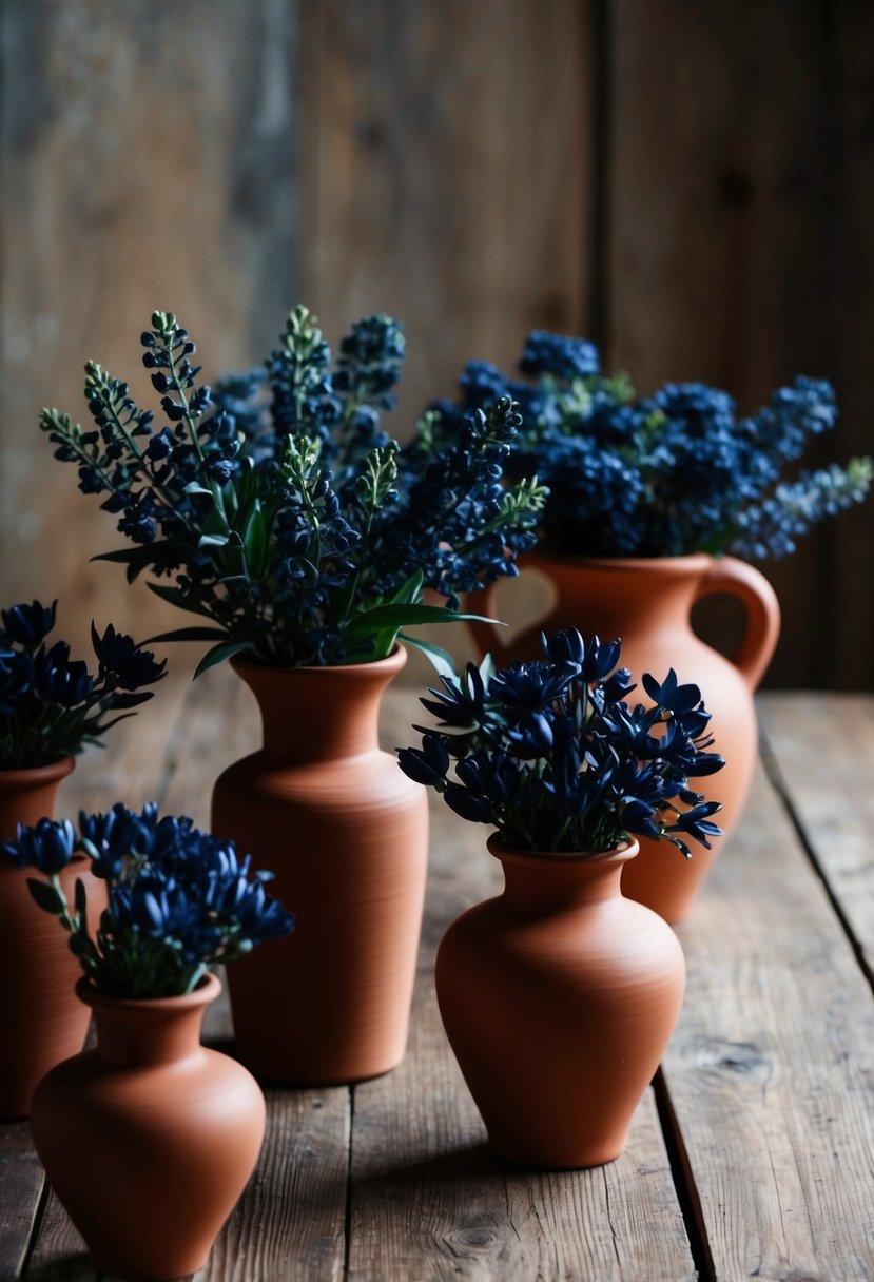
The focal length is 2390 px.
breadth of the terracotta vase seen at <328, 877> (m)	0.12
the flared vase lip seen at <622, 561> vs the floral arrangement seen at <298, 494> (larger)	floral arrangement
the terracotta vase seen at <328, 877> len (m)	0.24
